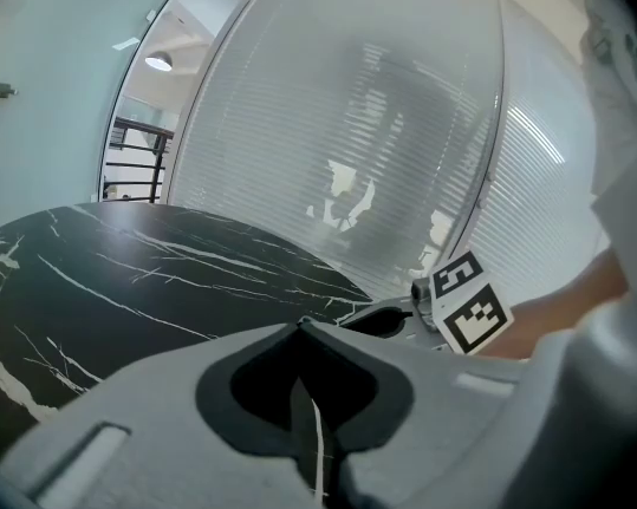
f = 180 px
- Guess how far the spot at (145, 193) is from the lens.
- Approximately 145.1 cm.
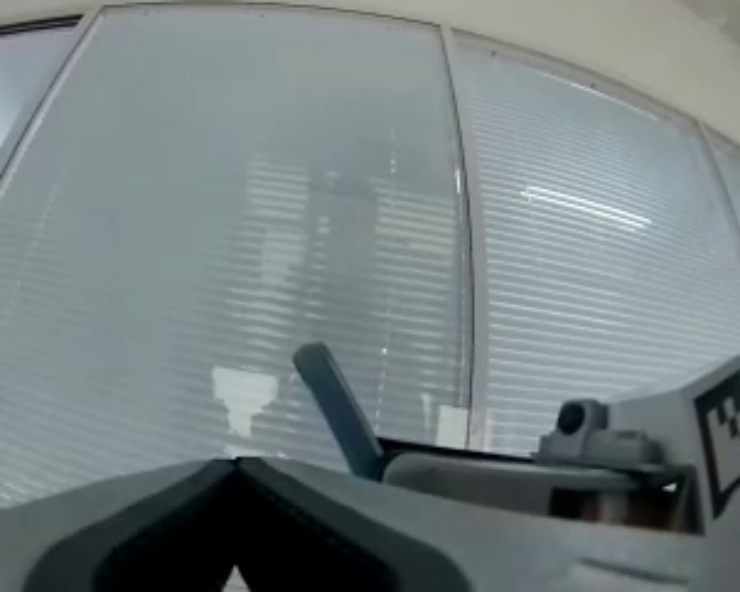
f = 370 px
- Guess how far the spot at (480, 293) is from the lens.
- Approximately 78.4 cm.
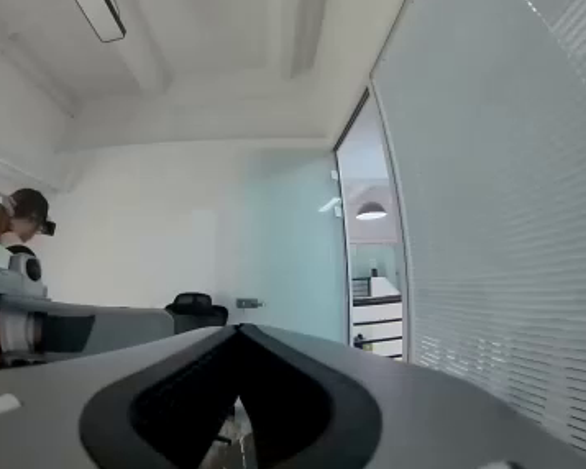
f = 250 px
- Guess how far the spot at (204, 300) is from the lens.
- Approximately 188.8 cm.
